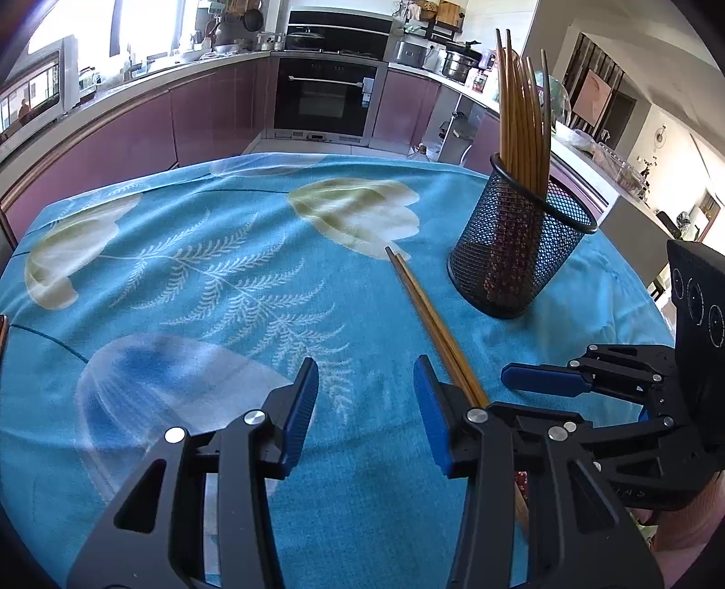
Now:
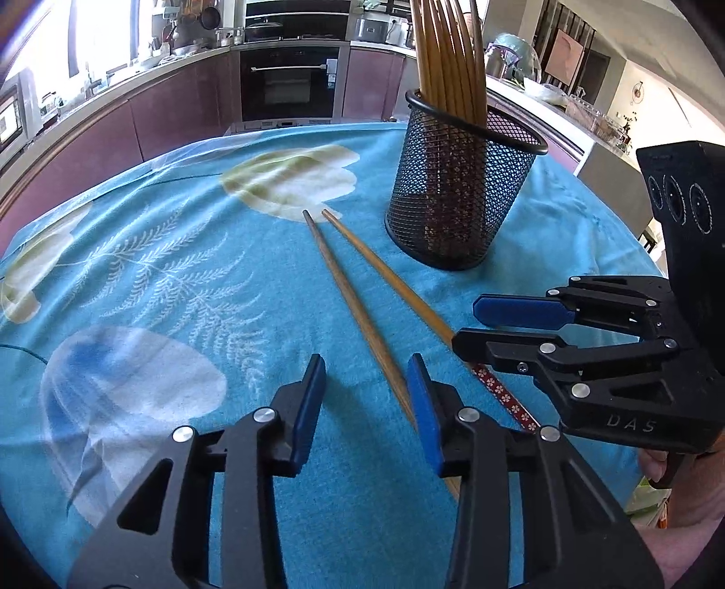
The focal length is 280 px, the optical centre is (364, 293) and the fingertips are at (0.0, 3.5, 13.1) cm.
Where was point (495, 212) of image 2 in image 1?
[542, 275]
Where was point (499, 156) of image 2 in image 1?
[555, 229]
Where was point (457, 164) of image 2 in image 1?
[520, 227]
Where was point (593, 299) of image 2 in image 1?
[608, 372]
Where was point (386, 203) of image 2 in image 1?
[449, 249]
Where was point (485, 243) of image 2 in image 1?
[532, 297]
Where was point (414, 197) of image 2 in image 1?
[479, 249]
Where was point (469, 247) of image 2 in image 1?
[519, 299]
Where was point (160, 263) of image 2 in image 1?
[232, 278]
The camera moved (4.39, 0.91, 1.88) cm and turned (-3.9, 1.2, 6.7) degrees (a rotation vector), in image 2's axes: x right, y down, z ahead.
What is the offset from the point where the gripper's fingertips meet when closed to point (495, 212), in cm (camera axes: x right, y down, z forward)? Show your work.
Match in image 1: (542, 275)
Lens distortion: too large to triangulate
Estimated depth ≈ 14.9 cm
Right of the camera ≈ 7.8 cm
Down from the camera ≈ -4.8 cm
Offset = (right, down, depth) − fingertips = (7.8, -4.8, 14.9) − (0.0, 3.5, 13.1) = (7.8, -8.3, 1.8) cm
Is that point where the fingertips would close? no
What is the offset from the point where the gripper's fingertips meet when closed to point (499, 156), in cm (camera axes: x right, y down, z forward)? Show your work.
Match in image 1: (555, 229)
Lens distortion: too large to triangulate
Estimated depth ≈ 11.4 cm
Right of the camera ≈ 6.6 cm
Down from the camera ≈ -6.7 cm
Offset = (right, down, depth) − fingertips = (6.6, -6.7, 11.4) − (0.0, 3.5, 13.1) = (6.6, -10.2, -1.7) cm
Is that point where the fingertips would close? no
